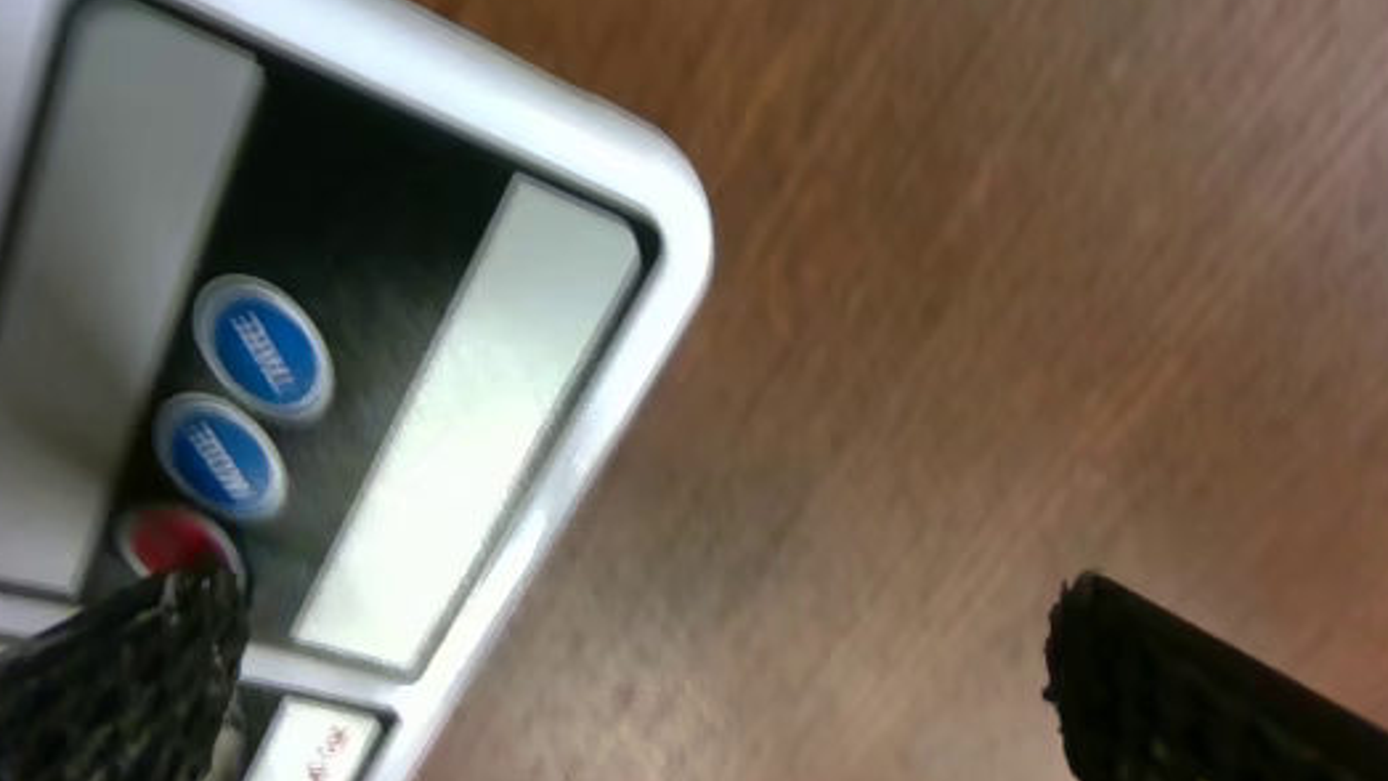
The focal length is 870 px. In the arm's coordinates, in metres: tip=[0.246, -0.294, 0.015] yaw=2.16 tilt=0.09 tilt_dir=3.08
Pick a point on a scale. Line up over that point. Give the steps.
Scale: pixel (264, 269)
Going straight down, the gripper lands at: (647, 487)
Error right in the picture ≈ -0.036 m
Error up in the picture ≈ 0.040 m
Picture right, in the arm's axes = (cos(yaw), sin(yaw)) = (cos(2.16), sin(2.16)) = (-0.556, 0.831)
Picture up, in the arm's axes = (-sin(yaw), cos(yaw)) = (-0.831, -0.556)
Move = error right · picture right + error up · picture up = -0.036 · (-0.556, 0.831) + 0.040 · (-0.831, -0.556) = (-0.013, -0.052) m
New position = tip + move = (0.246, -0.294) + (-0.013, -0.052) = (0.233, -0.346) m
Length of the move = √((-0.013)² + (-0.052)²) = 0.054 m
Lined up before moving (within 0.02 m)? 0.054 ≥ 0.02, so no
